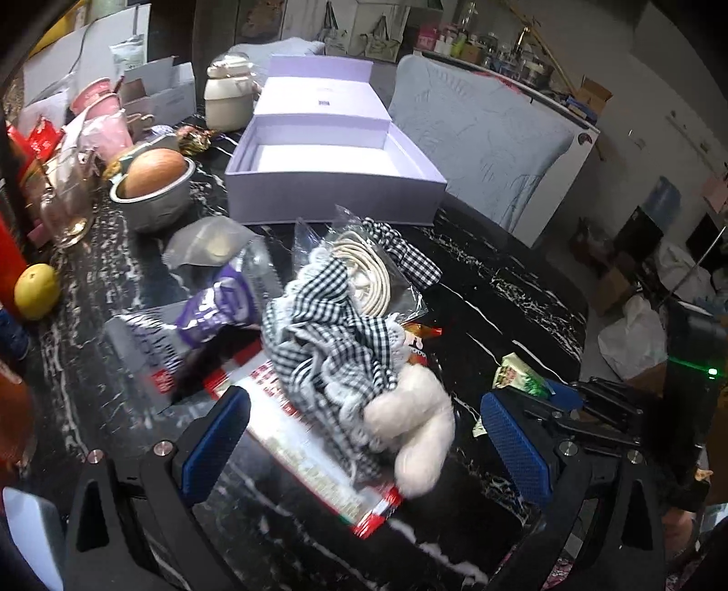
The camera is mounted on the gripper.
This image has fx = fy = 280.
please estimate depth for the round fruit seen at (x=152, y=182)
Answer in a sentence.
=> The estimated depth of the round fruit seen at (x=152, y=182) from the camera is 185 mm.
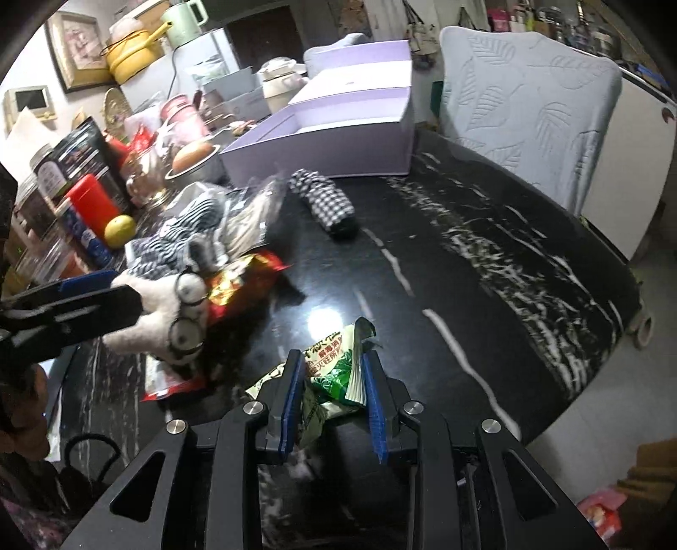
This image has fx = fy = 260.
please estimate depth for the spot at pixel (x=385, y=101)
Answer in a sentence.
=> The estimated depth of the spot at pixel (x=385, y=101) from the camera is 342 mm.
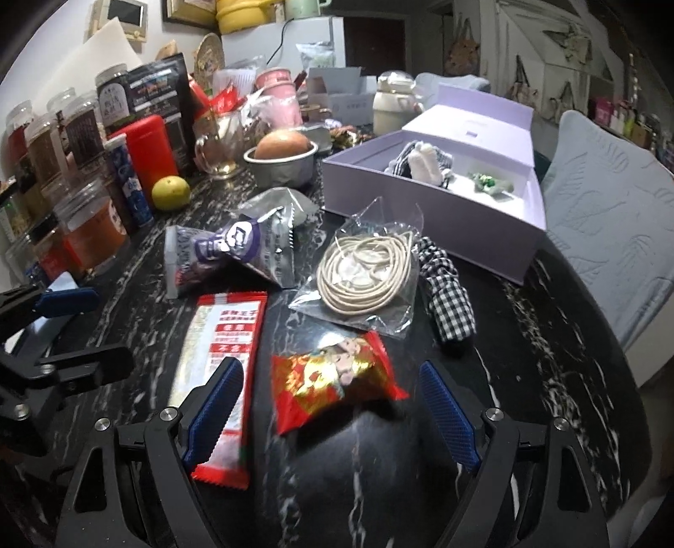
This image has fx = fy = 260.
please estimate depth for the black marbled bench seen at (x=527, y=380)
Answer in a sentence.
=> The estimated depth of the black marbled bench seen at (x=527, y=380) from the camera is 129 mm.
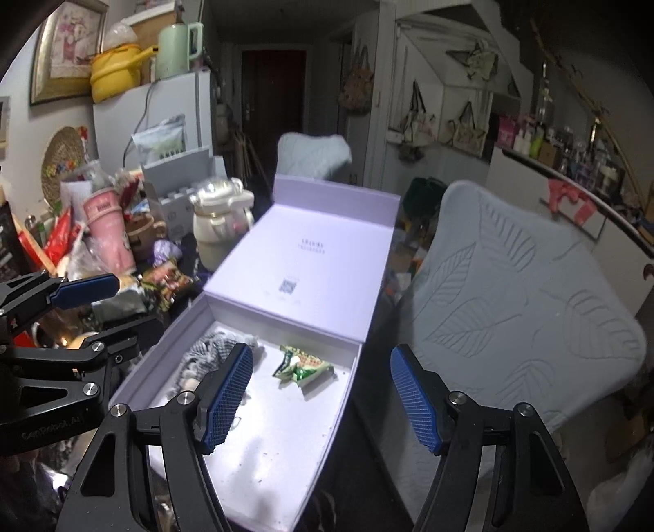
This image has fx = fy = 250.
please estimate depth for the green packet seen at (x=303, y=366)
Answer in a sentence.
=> The estimated depth of the green packet seen at (x=303, y=366) from the camera is 283 mm.
